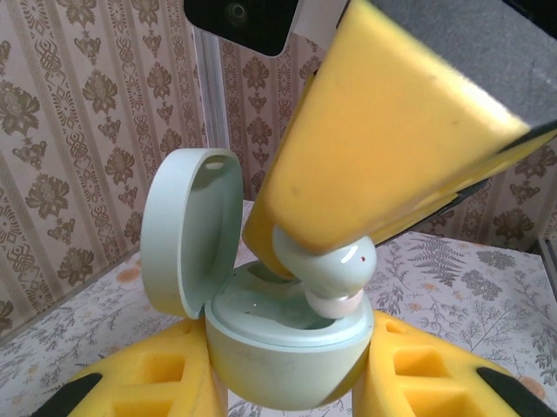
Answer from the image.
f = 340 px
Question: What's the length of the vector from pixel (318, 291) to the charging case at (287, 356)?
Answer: I get 1.3 centimeters.

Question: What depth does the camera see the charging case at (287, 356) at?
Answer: 6.2 centimeters from the camera.

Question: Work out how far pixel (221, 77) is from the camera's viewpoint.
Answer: It's roughly 80.0 centimeters from the lens.

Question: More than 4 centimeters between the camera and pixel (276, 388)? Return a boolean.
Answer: True

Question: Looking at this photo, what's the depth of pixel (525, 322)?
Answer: Pixel (525, 322) sits about 47.3 centimeters away.

